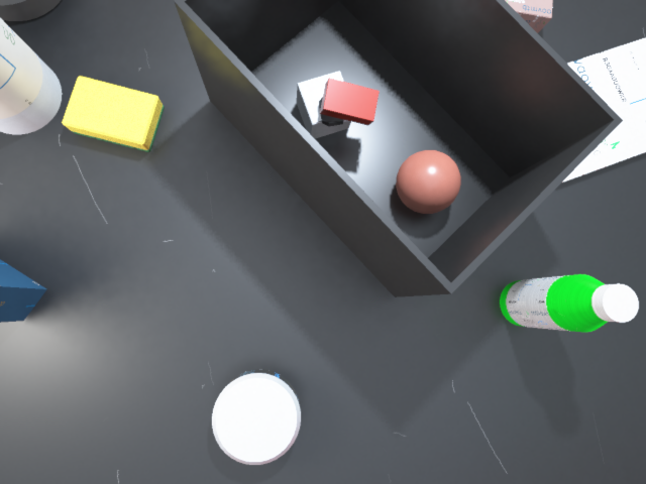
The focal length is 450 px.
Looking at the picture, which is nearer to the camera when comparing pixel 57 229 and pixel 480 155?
pixel 57 229

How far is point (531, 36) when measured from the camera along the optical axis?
1.190ft

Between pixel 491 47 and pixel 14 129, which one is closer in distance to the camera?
pixel 491 47

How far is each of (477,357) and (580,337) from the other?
0.122m

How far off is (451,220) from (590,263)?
6.72 inches

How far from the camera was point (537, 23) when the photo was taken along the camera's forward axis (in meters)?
0.530

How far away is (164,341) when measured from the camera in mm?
469

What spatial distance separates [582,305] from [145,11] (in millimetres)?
542

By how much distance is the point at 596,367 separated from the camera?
50.5 cm

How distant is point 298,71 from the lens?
51.9 centimetres

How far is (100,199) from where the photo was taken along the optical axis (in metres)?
0.483

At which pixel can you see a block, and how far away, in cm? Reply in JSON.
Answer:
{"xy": [349, 102], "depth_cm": 43.5}

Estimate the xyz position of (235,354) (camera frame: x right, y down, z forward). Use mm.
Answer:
(-91, 118, 473)

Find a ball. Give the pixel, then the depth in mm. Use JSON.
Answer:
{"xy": [428, 182], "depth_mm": 447}

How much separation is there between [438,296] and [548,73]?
9.59 inches

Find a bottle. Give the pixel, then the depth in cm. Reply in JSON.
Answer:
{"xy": [567, 303], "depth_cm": 39.2}

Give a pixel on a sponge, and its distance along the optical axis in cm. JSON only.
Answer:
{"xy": [113, 114], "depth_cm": 46.9}

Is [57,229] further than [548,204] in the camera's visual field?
No

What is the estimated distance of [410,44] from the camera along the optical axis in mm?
490

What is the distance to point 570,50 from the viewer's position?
0.556 m

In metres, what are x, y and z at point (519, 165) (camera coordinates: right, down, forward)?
(0.214, -0.083, 0.494)
